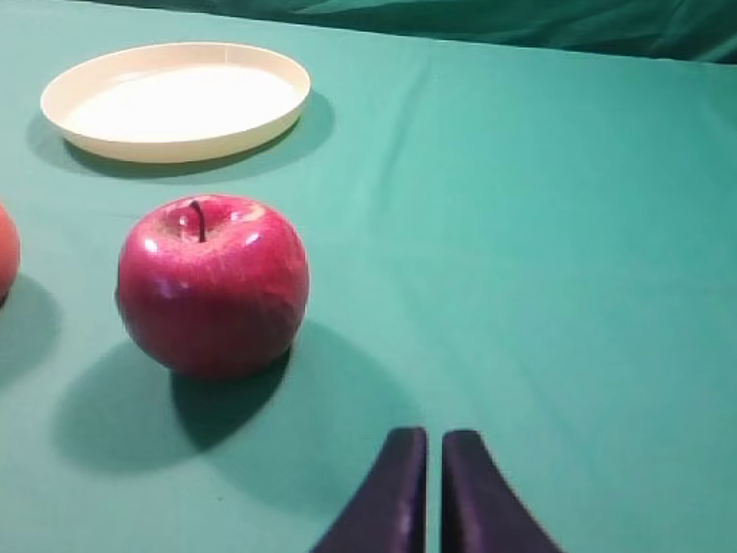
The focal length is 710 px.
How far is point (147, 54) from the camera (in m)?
0.577
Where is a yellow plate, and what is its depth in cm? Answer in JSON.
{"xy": [179, 101], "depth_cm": 54.0}
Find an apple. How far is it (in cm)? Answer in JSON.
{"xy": [212, 285], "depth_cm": 27.3}
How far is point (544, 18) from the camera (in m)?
0.685
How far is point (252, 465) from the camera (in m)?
0.281
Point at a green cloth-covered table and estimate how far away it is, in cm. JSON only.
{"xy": [618, 278], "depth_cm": 38.5}
